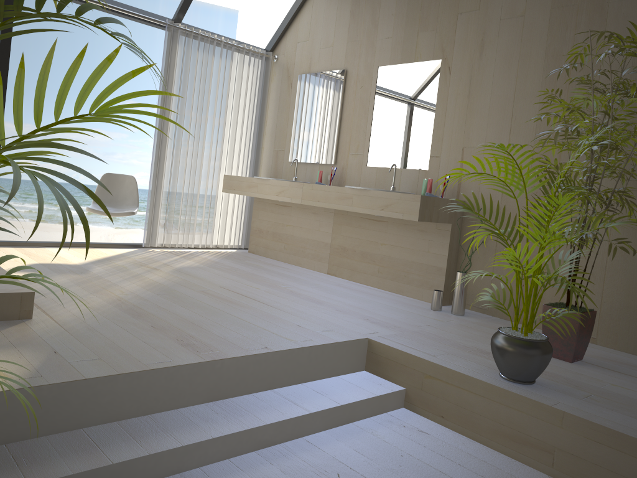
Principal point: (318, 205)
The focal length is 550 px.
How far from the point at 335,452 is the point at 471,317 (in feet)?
6.11

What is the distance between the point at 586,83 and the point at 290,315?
6.81ft

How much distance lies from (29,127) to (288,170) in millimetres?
10637

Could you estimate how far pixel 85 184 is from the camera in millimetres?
14309

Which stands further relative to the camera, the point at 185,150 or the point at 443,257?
the point at 185,150

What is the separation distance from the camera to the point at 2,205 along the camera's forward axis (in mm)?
13373

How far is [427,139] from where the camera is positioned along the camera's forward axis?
170 inches

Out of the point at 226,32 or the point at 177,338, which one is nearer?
the point at 177,338

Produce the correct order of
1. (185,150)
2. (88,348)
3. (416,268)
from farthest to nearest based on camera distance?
(185,150) > (416,268) > (88,348)

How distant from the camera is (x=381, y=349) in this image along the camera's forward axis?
278 cm

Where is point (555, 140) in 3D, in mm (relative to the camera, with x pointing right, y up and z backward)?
(1193, 327, -2769)

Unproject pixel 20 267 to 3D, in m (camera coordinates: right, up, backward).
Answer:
(-0.59, -0.12, -1.09)

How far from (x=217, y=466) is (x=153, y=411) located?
1.08ft

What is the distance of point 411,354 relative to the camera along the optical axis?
8.67 ft

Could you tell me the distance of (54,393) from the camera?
181cm

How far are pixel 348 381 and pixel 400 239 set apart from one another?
1.79 metres

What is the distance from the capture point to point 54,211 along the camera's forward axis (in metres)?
14.0

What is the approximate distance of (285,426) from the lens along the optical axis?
2149 millimetres

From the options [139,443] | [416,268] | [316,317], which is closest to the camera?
[139,443]

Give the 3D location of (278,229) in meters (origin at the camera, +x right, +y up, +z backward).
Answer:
(-0.39, -0.23, -5.39)

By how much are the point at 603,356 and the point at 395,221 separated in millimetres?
1760

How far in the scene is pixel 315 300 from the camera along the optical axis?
364 cm

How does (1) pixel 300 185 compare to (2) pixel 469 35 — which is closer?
(2) pixel 469 35
